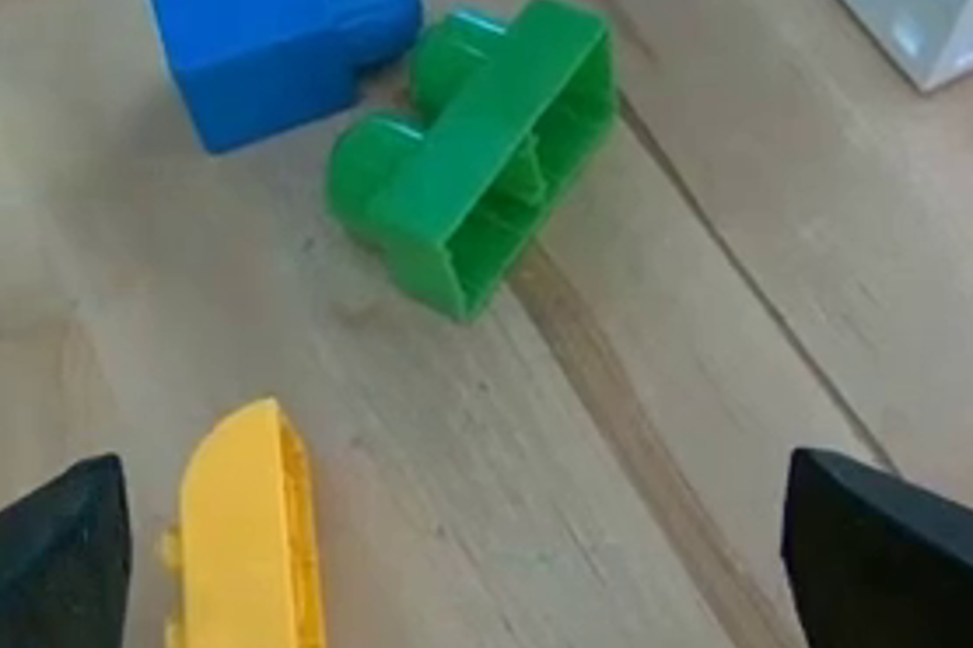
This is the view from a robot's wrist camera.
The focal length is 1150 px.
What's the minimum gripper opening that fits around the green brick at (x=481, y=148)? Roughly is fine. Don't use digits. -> four centimetres
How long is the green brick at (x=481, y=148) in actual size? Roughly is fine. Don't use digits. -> seven centimetres
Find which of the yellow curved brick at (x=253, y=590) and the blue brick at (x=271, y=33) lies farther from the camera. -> the blue brick
